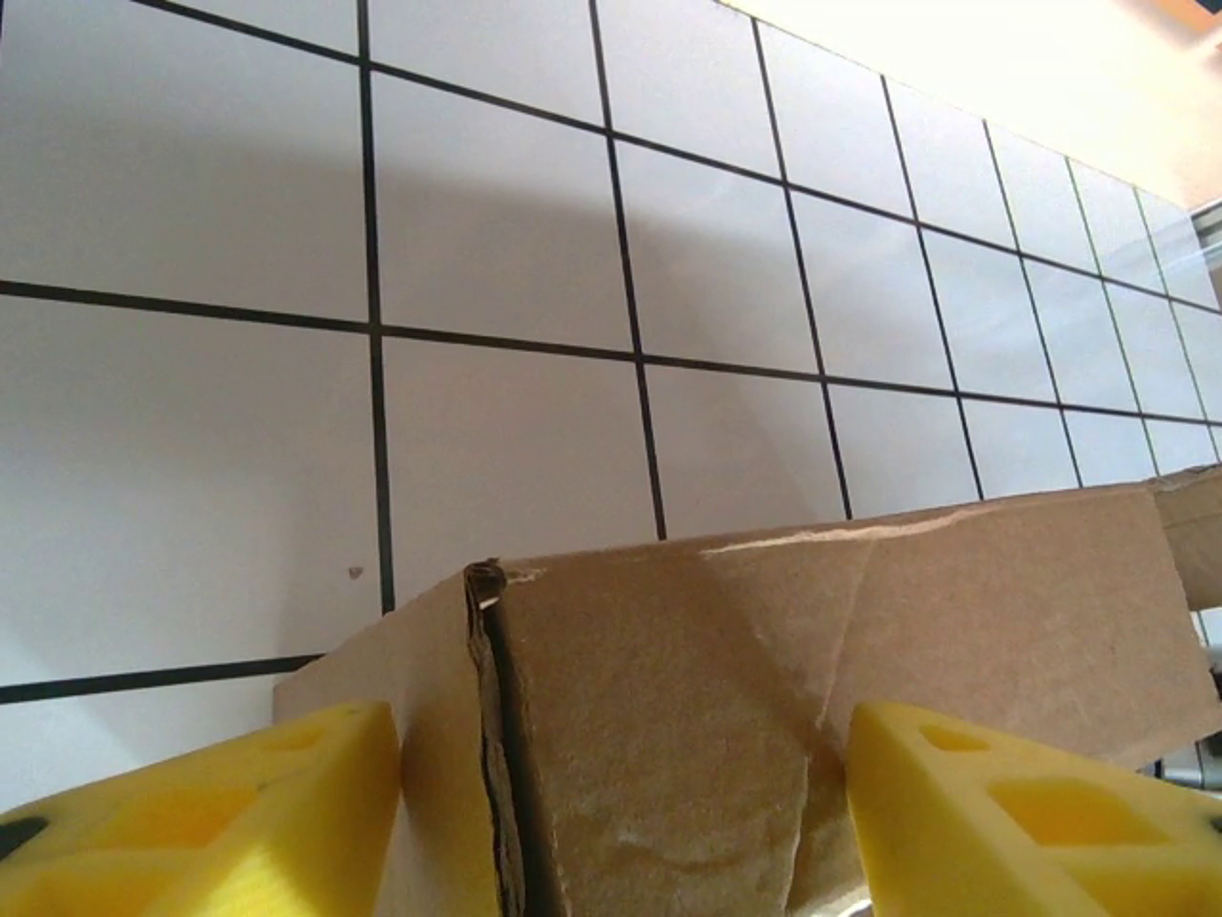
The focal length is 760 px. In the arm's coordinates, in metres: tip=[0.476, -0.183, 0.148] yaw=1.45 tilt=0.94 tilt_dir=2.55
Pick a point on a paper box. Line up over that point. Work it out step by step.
Paper box: at (671, 705)
Going straight down, the gripper lands at: (618, 737)
Offset right in the picture ≈ -0.002 m
Offset up in the picture ≈ 0.003 m
Picture right, in the arm's axes = (cos(yaw), sin(yaw)) = (cos(1.45), sin(1.45)) = (0.121, 0.993)
Picture up, in the arm's axes = (-sin(yaw), cos(yaw)) = (-0.993, 0.121)
Move = offset right × picture right + offset up × picture up = -0.002 × (0.121, 0.993) + 0.003 × (-0.993, 0.121) = (-0.003, -0.002) m
New position = tip + move = (0.476, -0.183) + (-0.003, -0.002) = (0.473, -0.185) m
Length of the move = √((-0.003)² + (-0.002)²) = 0.004 m
Lined up already (within 0.02 m)? 0.004 < 0.02, so yes
